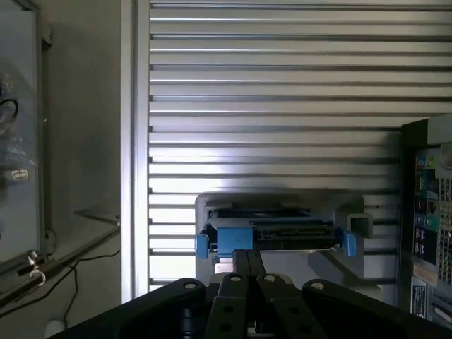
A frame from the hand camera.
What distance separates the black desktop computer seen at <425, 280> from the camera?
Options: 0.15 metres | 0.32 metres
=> 0.32 metres
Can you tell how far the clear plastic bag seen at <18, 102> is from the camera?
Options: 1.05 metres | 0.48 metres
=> 1.05 metres
